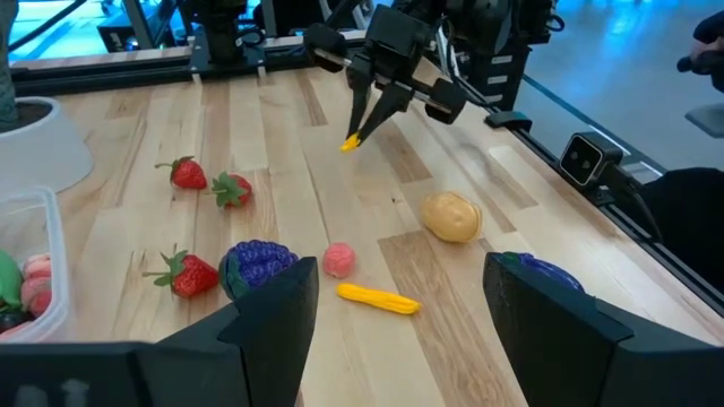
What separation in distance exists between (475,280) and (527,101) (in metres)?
2.573

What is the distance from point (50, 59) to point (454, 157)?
740mm

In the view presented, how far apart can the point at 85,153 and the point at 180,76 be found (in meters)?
0.250

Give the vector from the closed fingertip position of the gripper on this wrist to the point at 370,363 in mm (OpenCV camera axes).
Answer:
(-7, 90, 145)

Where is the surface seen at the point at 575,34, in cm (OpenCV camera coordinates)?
(204.6, -168.9, 354.4)

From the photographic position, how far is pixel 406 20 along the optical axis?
13.43 inches

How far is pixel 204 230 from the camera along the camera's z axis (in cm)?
35.2

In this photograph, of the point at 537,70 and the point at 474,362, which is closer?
the point at 474,362

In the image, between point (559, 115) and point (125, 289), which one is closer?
point (125, 289)

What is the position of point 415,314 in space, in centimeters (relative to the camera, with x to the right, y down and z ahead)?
(3.9, 8.3, 28.4)

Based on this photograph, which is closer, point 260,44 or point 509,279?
point 509,279

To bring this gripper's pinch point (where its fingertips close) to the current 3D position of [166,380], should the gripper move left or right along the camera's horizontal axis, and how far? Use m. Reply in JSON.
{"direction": "left", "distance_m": 0.032}

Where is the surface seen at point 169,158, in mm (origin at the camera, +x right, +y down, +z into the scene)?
(-240, -59, 444)

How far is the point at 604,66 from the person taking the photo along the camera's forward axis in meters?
2.952

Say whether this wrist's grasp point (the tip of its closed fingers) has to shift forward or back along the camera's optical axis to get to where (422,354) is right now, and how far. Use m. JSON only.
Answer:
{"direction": "forward", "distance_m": 0.150}

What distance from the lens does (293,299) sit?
0.265 ft

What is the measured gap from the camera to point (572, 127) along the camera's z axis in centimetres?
225.1

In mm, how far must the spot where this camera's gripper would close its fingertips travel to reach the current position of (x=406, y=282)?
204

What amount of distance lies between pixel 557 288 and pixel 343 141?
1.349 feet

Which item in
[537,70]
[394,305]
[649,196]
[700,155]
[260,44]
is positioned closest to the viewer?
[394,305]

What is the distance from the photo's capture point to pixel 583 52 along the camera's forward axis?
3.175 m

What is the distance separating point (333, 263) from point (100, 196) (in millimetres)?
278

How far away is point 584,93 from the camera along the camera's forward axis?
2.580m

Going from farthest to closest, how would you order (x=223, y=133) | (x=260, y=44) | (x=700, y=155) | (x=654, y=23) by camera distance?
1. (x=654, y=23)
2. (x=700, y=155)
3. (x=260, y=44)
4. (x=223, y=133)

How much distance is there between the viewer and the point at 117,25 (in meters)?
1.930

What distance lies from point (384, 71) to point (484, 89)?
0.479 metres

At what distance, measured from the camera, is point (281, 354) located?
0.074 meters
